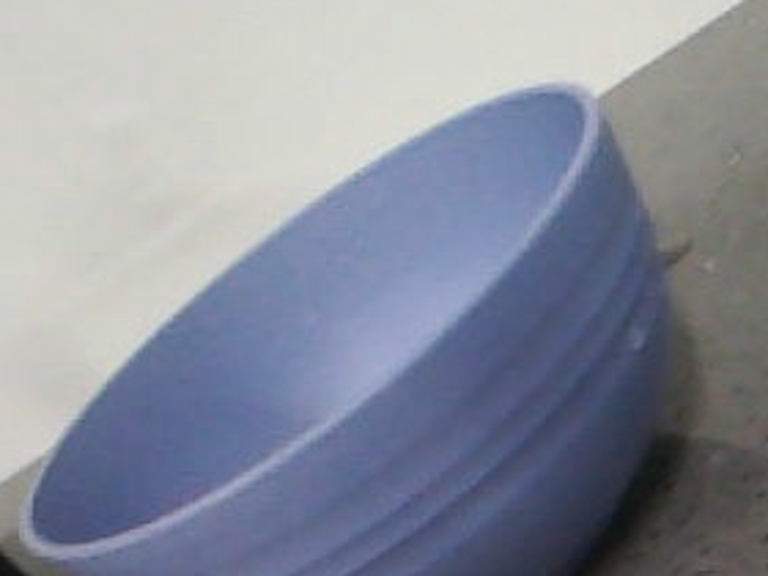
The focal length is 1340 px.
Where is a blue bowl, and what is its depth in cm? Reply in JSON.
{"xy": [300, 401], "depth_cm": 35.1}
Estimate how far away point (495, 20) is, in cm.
55.5
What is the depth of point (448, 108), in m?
0.574
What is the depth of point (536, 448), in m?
0.229
